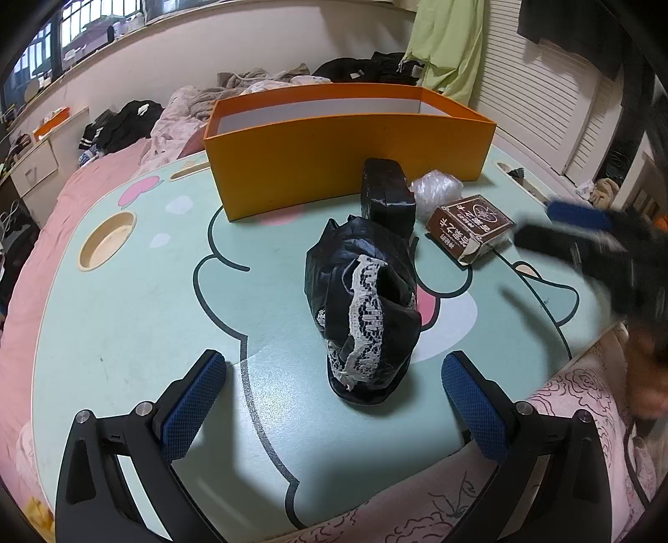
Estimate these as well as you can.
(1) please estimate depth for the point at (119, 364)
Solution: Estimated at 4.4in.
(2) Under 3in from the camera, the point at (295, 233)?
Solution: No.
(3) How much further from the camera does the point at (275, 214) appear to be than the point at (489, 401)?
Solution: The point at (275, 214) is 4.5in farther back.
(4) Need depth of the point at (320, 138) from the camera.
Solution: The depth is 6.0in.
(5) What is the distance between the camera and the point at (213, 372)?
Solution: Approximately 3.9in.
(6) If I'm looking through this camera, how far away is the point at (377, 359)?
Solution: It's roughly 3.2in from the lens.
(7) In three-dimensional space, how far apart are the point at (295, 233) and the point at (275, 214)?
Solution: Estimated: 1.1in.
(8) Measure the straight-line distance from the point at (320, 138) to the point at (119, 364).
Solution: They're about 7.6in apart.
